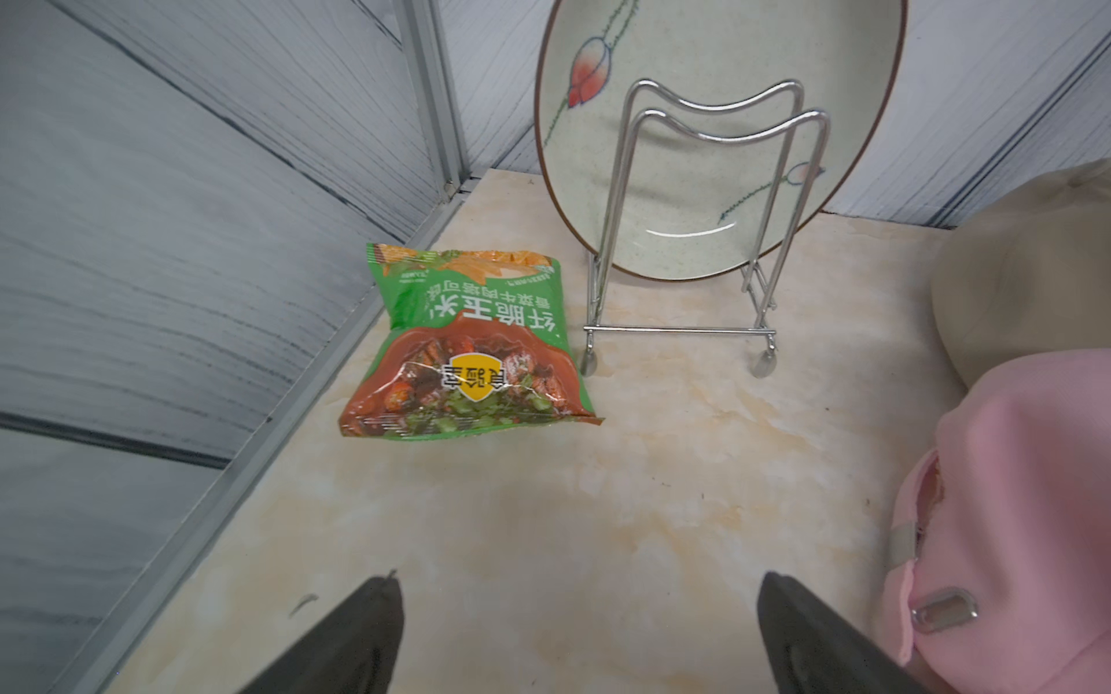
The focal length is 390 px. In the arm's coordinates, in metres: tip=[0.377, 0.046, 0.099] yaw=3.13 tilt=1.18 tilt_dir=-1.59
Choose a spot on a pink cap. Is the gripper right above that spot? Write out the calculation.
Pink cap: pixel (1012, 524)
Spot straight below the gripper: (564, 644)
Gap right in the image: about 0.170 m
Gap up in the image: about 0.030 m
Image right, in the arm's axes = (cos(yaw), sin(yaw)) = (cos(3.13), sin(3.13)) = (-1.000, 0.012)
Image up, in the arm's axes = (-sin(yaw), cos(yaw)) = (-0.012, -1.000)
Move = gap right * image right + gap up * image up = 0.170 * (-1.000, 0.012) + 0.030 * (-0.012, -1.000) = (-0.170, -0.028) m
Target = tip + move = (0.377, 0.046) + (-0.170, -0.028) = (0.207, 0.018) m
Distance to move = sqrt((-0.170)^2 + (-0.028)^2) = 0.172 m
Lined up (within 0.02 m)? 0.172 >= 0.02, so no
